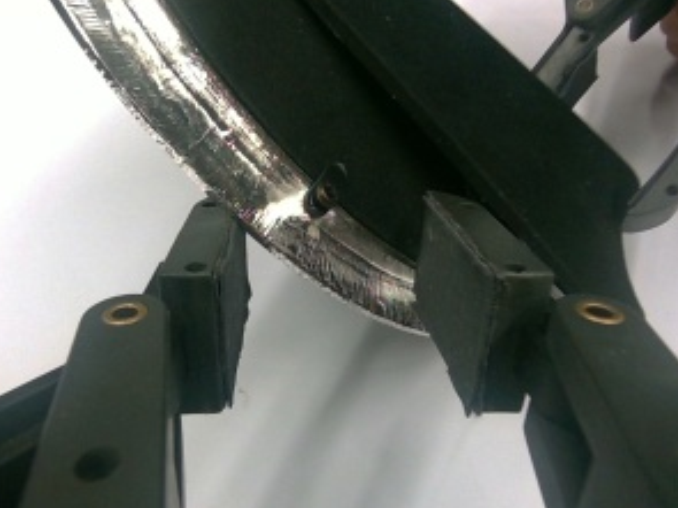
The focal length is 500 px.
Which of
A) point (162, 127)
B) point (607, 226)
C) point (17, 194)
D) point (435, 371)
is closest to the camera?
point (162, 127)

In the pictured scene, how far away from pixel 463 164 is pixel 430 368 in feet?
0.220

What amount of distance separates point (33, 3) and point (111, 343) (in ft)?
0.905

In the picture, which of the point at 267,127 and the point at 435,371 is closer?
the point at 267,127

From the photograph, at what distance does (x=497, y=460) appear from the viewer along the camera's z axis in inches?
5.51

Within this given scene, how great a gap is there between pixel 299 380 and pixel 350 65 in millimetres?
89

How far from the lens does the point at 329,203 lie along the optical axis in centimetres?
11.4

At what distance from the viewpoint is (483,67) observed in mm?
121

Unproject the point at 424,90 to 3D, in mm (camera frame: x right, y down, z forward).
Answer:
(19, -36, 112)

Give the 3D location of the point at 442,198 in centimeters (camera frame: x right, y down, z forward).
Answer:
(2.3, -1.2, 11.2)

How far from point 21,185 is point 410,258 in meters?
0.157

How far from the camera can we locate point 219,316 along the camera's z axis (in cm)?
8.1

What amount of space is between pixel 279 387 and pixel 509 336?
8.4cm

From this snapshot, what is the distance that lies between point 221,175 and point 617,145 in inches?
7.17

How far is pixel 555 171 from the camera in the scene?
12.8 centimetres

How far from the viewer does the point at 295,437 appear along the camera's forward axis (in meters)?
0.139

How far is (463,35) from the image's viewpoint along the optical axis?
119 millimetres

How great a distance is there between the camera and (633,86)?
241mm

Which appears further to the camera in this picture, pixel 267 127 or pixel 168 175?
pixel 168 175

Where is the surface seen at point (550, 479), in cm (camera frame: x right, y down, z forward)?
(3.0, 3.3, 7.4)

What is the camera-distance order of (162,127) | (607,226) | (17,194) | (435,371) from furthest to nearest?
(17,194) → (435,371) → (607,226) → (162,127)

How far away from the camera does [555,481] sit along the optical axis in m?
0.073
